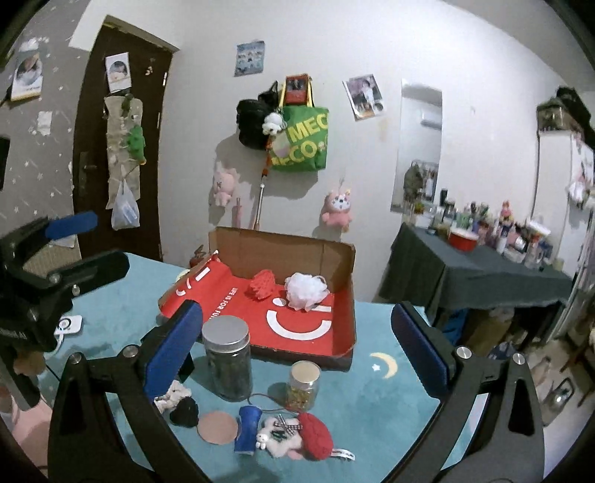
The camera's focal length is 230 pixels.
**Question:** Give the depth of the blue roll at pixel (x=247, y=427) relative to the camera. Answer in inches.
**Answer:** 8.0 inches

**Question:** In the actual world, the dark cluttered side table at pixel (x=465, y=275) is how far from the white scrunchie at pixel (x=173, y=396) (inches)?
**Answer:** 37.0 inches

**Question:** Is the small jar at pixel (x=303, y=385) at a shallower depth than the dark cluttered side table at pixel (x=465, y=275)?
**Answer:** Yes

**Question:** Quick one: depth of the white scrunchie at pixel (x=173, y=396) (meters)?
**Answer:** 0.217 meters

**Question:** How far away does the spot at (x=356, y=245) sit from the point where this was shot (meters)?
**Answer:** 1.433 meters

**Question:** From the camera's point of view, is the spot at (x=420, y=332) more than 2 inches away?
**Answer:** Yes

